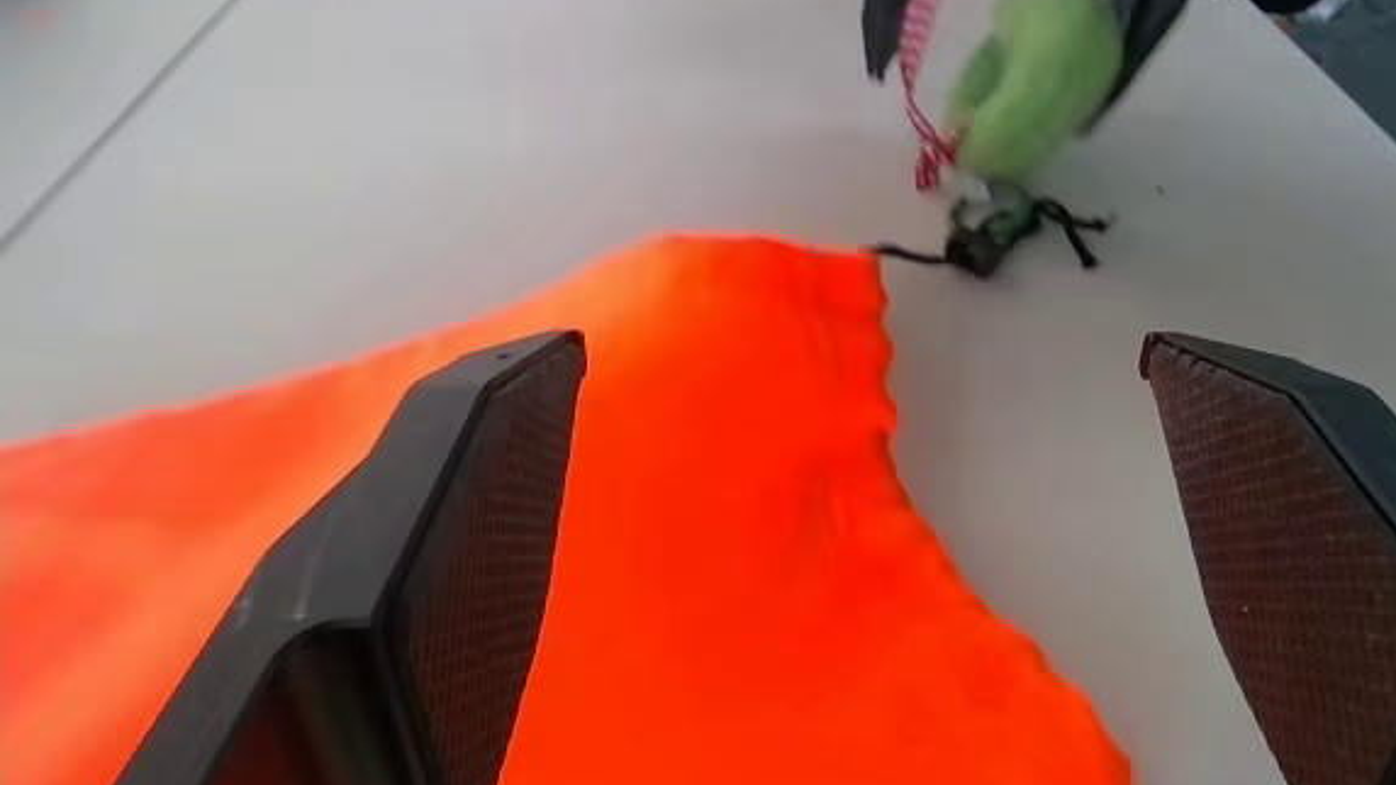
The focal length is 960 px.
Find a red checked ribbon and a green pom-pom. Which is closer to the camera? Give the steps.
Red checked ribbon: pixel (939, 149), depth: about 25.8 cm
Green pom-pom: pixel (1031, 86), depth: about 22.6 cm
Depths: 22.6 < 25.8
Closer: green pom-pom
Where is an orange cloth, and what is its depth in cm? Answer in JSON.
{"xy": [771, 674], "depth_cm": 14.0}
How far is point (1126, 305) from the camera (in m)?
0.225
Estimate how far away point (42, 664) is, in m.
0.129
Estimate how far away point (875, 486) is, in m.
0.166
